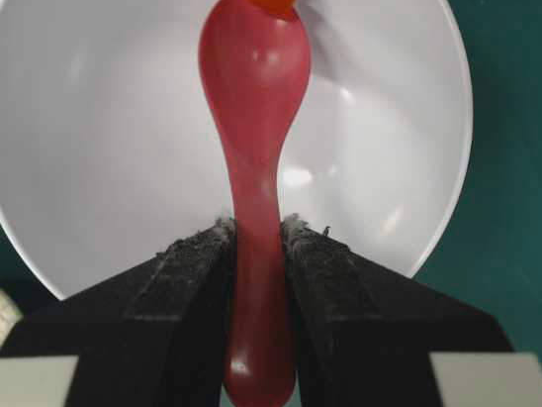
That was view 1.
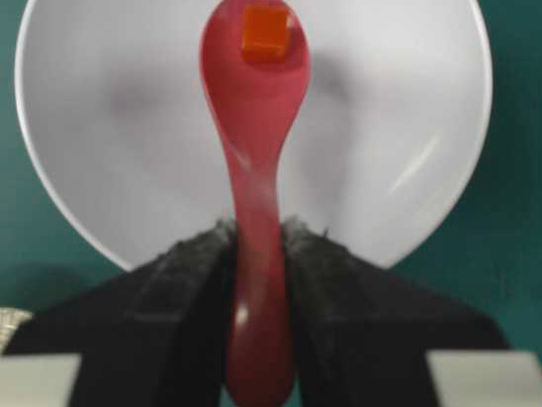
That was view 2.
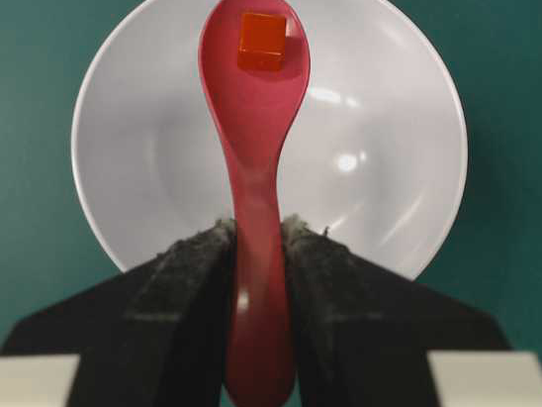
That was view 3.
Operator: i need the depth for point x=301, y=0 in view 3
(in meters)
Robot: ~0.281m
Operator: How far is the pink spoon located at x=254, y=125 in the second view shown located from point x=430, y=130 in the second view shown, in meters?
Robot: ~0.082m
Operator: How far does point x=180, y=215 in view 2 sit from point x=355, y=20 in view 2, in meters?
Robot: ~0.104m
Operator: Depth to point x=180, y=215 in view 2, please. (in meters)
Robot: ~0.235m
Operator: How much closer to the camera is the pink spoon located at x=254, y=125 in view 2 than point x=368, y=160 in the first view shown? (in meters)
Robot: 0.065m
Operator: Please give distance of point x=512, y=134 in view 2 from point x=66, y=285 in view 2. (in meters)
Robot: ~0.196m
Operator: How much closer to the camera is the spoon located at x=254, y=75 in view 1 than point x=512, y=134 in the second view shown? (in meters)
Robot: 0.099m
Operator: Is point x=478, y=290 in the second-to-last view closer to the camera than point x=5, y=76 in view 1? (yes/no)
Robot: No
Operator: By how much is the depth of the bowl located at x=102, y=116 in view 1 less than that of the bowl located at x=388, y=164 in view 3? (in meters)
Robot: 0.053m
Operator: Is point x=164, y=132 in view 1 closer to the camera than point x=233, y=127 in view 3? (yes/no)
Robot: No
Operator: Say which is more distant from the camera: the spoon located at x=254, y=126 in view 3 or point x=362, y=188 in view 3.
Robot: Point x=362, y=188 in view 3
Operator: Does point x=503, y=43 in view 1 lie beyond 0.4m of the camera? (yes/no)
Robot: No
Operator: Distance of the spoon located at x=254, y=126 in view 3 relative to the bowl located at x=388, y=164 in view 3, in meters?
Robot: ~0.131m
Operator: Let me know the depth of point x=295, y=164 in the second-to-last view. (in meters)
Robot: ~0.257m
